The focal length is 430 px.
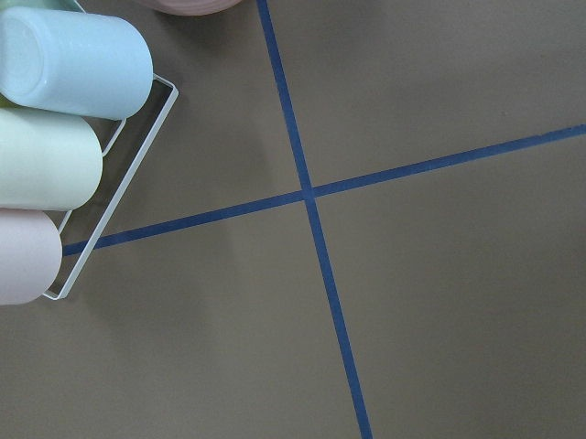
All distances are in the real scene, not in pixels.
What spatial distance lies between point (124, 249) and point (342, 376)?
23.8cm

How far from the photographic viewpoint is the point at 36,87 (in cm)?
25.8

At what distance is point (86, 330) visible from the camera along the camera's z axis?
39.9cm

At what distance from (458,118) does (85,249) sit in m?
0.376

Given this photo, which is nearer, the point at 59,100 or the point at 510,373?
the point at 59,100

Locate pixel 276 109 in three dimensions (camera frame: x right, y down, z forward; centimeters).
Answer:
(-1.7, -11.0, 41.4)

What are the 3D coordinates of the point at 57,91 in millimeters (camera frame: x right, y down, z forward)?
(-147, -82, 264)

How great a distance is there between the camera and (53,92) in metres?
0.264

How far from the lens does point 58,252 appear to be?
1.019 feet

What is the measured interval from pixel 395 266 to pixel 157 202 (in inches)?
9.27

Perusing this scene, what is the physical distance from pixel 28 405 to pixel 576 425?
51.5cm

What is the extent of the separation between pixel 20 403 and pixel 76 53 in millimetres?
326

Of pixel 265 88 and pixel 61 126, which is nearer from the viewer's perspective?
pixel 61 126

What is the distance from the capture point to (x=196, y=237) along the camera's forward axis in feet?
1.332

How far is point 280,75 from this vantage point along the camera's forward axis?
0.416 meters

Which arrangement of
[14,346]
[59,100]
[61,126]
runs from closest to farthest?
[59,100]
[61,126]
[14,346]

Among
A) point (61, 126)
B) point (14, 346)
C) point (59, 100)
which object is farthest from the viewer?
point (14, 346)

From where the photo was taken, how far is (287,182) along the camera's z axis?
1.346ft

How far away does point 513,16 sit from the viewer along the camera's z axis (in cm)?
42.3

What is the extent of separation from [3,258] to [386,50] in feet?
1.209

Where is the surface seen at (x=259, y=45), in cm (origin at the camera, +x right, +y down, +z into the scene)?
(-3.3, -17.4, 41.8)

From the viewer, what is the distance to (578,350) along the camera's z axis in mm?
404
